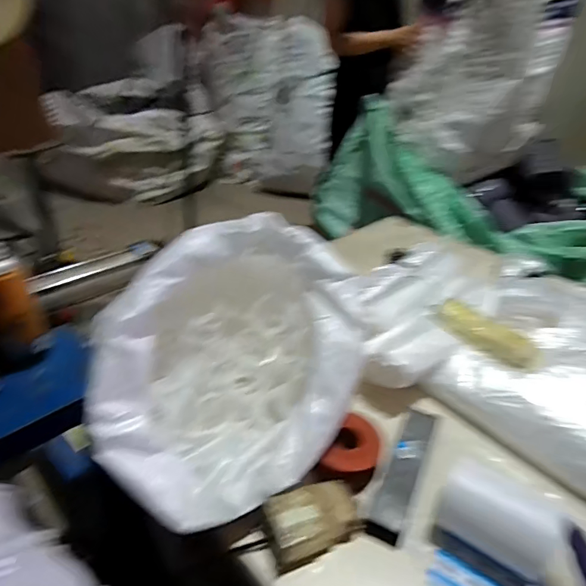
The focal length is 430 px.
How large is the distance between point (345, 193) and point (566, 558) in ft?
4.322

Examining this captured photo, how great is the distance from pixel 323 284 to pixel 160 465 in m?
0.313

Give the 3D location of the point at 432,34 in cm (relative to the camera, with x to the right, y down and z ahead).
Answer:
(49.5, -91.8, 153.3)

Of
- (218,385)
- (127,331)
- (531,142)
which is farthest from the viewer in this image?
(531,142)

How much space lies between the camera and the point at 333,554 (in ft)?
1.730

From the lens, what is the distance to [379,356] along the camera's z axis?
25.50 inches

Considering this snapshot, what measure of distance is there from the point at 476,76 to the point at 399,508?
56.51 inches

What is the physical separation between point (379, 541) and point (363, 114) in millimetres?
1346

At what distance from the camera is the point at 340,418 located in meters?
0.552

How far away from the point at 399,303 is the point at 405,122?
98.8cm

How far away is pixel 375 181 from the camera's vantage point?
1.481m

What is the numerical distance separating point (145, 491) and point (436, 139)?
1409 mm

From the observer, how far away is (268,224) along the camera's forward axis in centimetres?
61.8

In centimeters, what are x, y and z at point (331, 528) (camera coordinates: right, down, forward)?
(4.4, 26.7, 49.0)

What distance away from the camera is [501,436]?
63.8cm

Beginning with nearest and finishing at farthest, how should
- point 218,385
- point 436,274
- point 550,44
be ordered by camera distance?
point 218,385
point 436,274
point 550,44

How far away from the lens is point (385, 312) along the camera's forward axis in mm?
758

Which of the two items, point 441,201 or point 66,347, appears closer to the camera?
point 66,347

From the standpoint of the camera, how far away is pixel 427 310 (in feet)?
2.591

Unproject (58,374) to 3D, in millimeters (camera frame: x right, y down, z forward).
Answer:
(-343, 119, 631)

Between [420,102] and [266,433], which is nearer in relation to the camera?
[266,433]

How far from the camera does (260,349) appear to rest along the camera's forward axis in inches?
26.12

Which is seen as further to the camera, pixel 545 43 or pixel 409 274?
pixel 545 43
